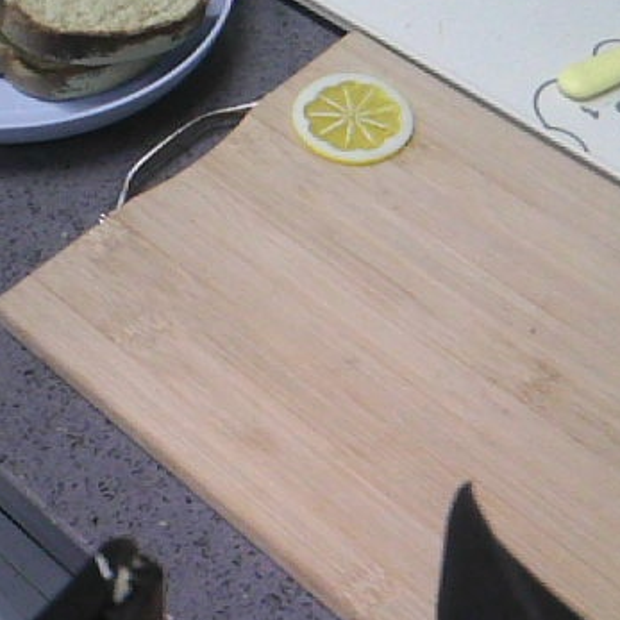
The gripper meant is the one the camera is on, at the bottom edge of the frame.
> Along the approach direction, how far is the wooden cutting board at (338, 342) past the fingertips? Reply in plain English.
Roughly 23.8 centimetres ahead of the tips.
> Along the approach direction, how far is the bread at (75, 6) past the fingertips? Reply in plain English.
Roughly 33.3 centimetres ahead of the tips.
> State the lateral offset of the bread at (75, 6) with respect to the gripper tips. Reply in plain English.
Best guess: 9.7 centimetres left.
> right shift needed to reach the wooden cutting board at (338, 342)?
Yes
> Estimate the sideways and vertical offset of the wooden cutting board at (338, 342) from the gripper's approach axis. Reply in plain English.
Move 2.0 centimetres right and 4.9 centimetres down.
